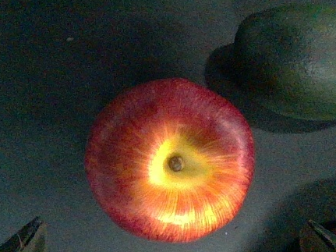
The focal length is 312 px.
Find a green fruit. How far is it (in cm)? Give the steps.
Pixel: (315, 60)
Edge pixels: (310, 4), (310, 120)
Apparent size = 120 - 4 = 116 px
Actual size: about 5.9 cm
Depth = focal length * actual size / apparent size = 312 * 5.9 / 116 = 15.9 cm
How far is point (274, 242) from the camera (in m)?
0.200
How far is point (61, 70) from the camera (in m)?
0.196
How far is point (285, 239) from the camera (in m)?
0.201
